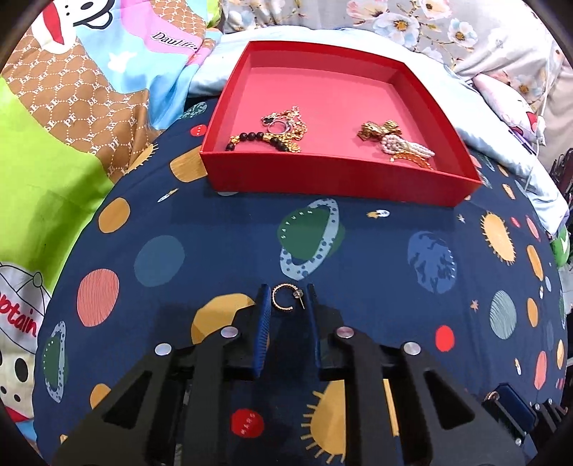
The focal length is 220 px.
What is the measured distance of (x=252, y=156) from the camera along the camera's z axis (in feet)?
0.435

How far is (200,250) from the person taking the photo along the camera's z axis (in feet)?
0.465

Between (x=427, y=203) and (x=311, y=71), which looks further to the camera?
(x=311, y=71)

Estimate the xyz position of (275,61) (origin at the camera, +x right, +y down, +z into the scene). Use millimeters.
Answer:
(-16, -254, 255)

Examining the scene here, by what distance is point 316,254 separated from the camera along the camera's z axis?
145 mm

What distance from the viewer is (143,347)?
100 millimetres

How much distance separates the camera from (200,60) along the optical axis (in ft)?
0.949

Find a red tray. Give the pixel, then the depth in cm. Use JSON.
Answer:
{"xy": [336, 179], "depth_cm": 15.3}

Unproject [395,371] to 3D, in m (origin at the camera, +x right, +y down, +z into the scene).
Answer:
(0.040, 0.051, 0.062)

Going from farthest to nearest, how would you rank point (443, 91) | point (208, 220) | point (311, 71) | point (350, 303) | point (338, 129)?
point (443, 91) > point (311, 71) > point (338, 129) > point (208, 220) > point (350, 303)

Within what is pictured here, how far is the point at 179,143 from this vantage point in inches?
8.38

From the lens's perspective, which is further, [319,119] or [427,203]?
[319,119]

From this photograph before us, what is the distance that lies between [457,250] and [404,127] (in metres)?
0.166

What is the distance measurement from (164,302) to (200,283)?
0.028m

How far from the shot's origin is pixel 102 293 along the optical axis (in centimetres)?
11.4

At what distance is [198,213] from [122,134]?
164 millimetres

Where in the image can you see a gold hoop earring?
[282,303]

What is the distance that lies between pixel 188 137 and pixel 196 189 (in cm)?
9.3

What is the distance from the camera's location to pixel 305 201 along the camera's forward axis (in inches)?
6.67
